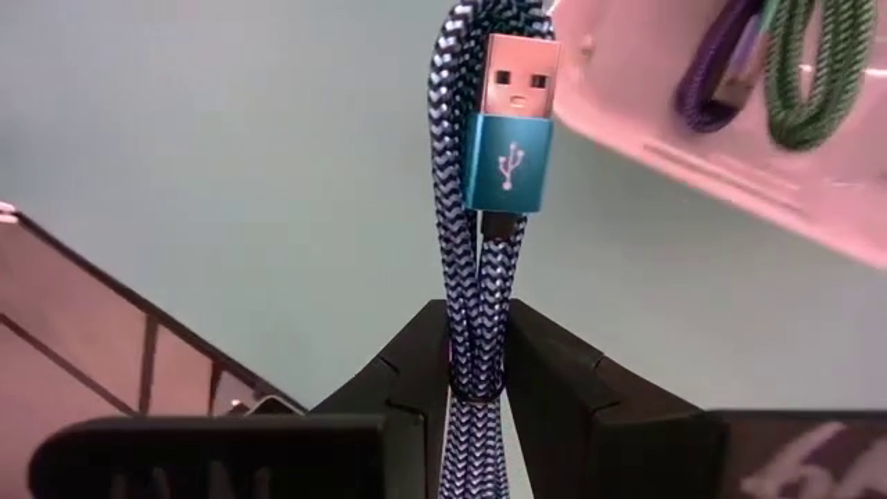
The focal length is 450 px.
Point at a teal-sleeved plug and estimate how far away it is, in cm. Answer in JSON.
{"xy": [509, 139], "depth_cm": 8.4}
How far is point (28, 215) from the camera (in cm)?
38.3
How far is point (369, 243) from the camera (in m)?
0.262
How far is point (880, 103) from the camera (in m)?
0.158
